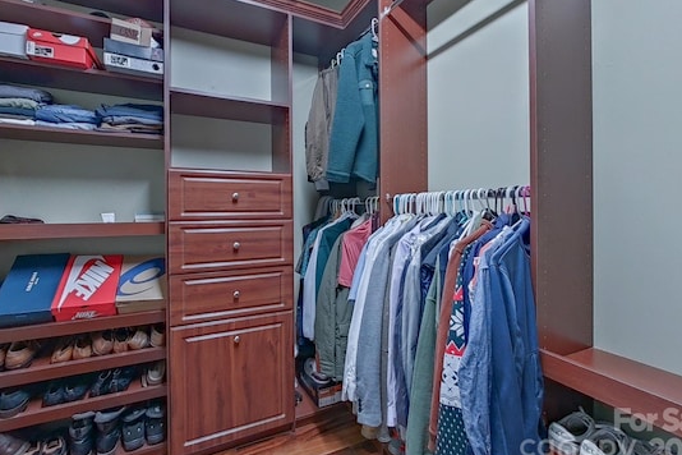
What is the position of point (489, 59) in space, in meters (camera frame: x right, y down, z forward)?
(0.57, -0.65, 1.26)

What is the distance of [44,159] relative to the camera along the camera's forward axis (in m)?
1.56

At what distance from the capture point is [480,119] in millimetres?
1308

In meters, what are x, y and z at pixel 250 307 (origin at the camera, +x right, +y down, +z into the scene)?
(-0.43, 0.38, 1.62)

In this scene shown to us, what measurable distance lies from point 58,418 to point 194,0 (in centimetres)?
191

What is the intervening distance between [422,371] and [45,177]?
1.87 metres

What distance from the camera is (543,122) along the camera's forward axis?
2.89ft

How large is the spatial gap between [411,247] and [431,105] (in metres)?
0.78

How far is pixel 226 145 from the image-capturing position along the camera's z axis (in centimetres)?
195

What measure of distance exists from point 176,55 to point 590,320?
2.21 meters

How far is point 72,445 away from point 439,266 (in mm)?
1692

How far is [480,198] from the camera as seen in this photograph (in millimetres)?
1141

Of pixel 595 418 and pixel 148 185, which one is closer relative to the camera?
pixel 595 418

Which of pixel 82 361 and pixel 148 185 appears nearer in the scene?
pixel 82 361

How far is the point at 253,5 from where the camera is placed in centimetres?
155

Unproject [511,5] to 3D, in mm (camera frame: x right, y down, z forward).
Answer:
(614, -801, 1170)

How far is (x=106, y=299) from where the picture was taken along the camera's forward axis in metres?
1.46

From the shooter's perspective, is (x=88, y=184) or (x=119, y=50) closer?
(x=119, y=50)

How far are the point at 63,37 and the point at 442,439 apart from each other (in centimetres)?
196

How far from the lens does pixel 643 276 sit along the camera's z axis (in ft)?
2.97

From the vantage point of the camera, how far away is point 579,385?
0.85 meters

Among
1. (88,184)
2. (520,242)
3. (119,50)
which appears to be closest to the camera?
(520,242)

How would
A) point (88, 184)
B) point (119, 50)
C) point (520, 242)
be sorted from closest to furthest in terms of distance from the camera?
point (520, 242) < point (119, 50) < point (88, 184)
